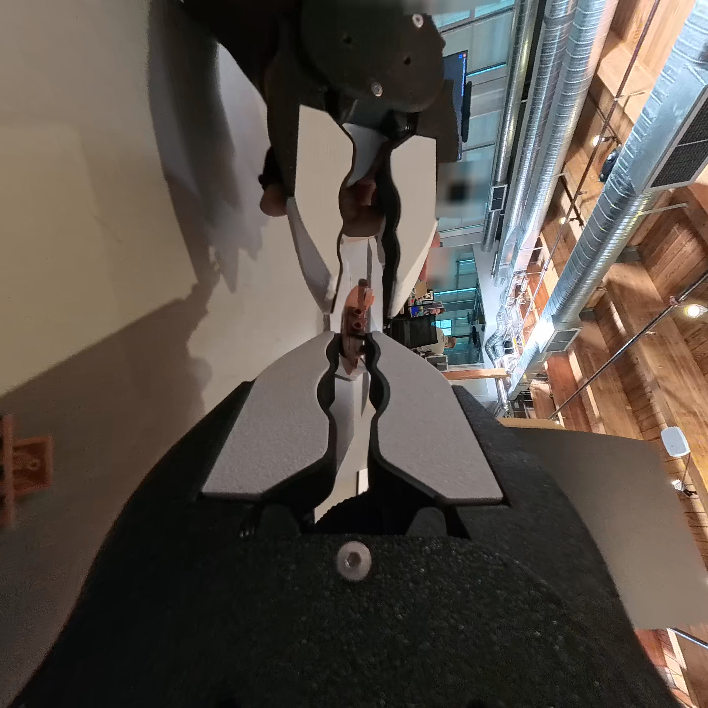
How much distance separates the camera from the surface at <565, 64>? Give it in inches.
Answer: approx. 139.4in
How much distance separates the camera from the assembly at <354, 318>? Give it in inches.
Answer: approx. 5.6in
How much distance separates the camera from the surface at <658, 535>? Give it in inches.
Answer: approx. 20.3in
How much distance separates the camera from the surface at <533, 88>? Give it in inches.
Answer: approx. 167.9in
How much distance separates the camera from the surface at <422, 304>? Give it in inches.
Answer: approx. 192.9in
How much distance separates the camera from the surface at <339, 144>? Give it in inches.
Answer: approx. 5.5in
